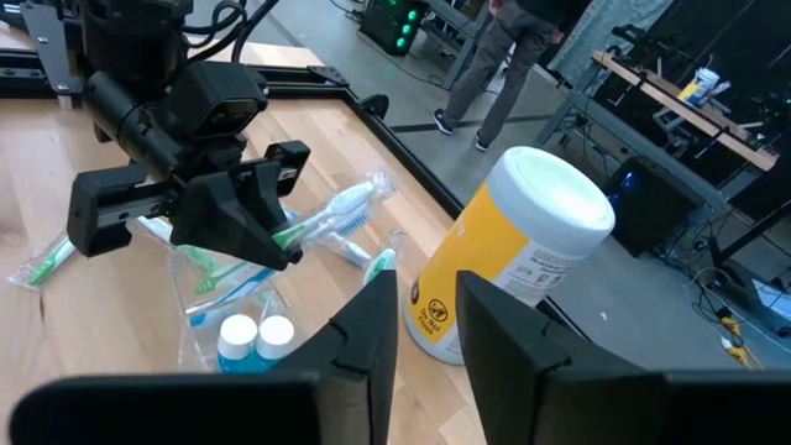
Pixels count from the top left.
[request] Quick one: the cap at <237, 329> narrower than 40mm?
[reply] yes
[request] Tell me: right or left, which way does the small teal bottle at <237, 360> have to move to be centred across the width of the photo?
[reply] right
